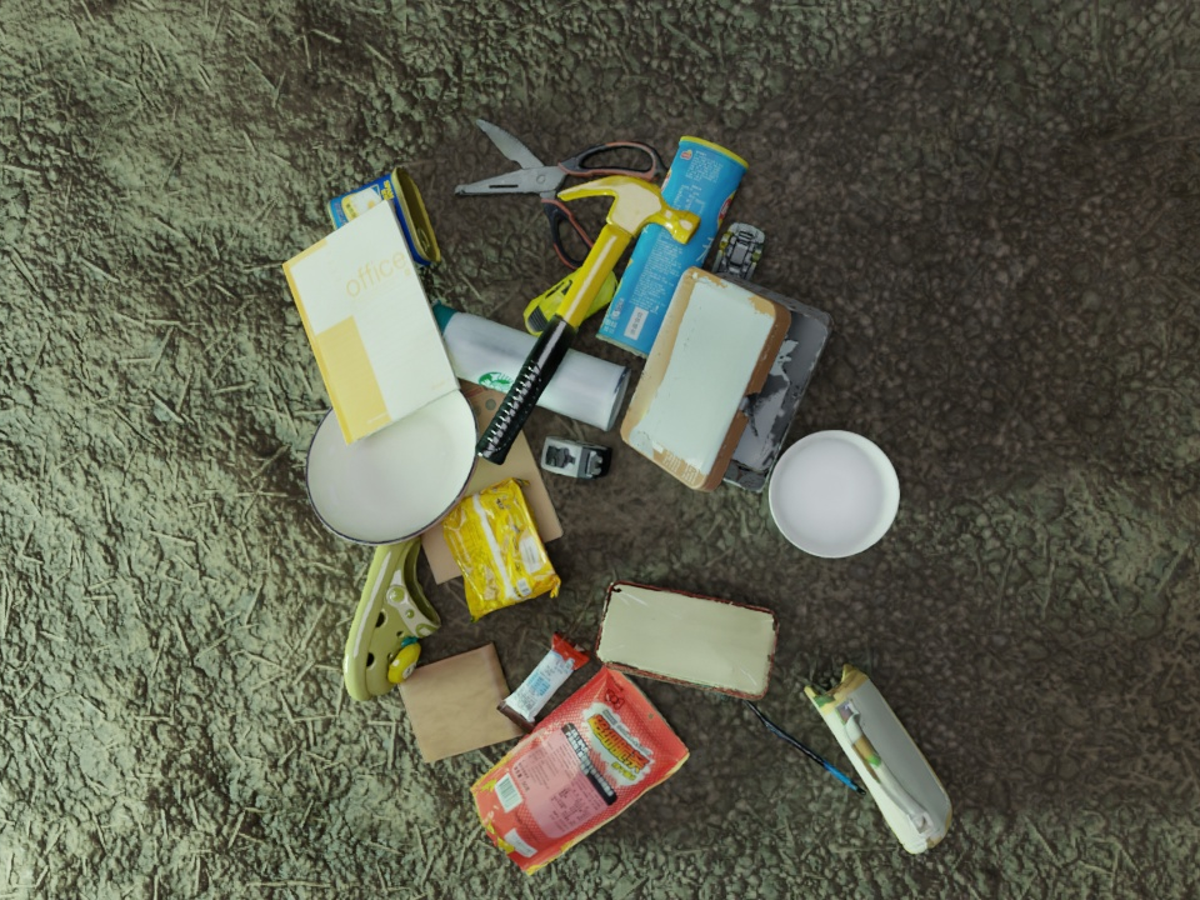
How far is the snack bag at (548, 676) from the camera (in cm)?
116.7
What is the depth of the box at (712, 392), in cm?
104.3
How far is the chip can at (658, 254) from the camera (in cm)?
111.4
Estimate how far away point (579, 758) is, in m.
1.11
